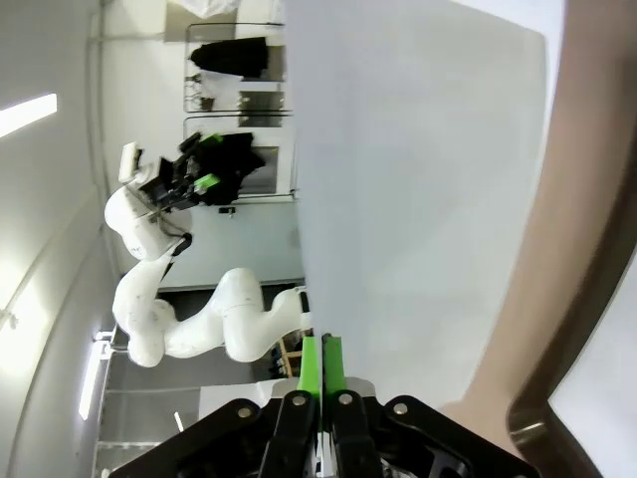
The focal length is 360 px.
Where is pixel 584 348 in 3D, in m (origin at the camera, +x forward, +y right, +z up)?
(0.212, 0.195, -0.074)

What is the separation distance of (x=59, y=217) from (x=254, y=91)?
2486 mm

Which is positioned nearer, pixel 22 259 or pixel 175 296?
pixel 22 259

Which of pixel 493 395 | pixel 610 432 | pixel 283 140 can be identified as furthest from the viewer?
pixel 283 140

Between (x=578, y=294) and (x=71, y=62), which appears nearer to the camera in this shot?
(x=578, y=294)

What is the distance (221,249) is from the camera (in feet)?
15.32

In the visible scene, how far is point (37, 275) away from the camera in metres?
2.31

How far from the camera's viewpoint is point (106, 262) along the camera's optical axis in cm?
406.2

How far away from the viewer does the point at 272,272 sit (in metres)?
4.97

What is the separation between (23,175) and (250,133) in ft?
8.25

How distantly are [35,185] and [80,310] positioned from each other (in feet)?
4.77

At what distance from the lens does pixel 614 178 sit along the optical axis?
0.19m

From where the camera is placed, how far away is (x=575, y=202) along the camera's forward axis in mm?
225

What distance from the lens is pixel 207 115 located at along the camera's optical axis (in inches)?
149.72

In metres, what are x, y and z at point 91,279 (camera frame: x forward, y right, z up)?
(3.514, -2.647, -0.341)

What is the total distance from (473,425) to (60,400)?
3.43 m

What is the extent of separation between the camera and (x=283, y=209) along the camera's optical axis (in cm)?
459.5

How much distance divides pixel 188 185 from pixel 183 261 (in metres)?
4.34

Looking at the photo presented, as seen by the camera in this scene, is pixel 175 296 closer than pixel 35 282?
No

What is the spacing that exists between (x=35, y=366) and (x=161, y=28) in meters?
3.63

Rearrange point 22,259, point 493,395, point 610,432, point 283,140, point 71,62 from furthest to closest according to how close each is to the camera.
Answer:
point 283,140, point 71,62, point 22,259, point 493,395, point 610,432

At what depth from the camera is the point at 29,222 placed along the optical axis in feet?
7.29

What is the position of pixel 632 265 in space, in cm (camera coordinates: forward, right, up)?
(17.4, 20.3, -1.0)
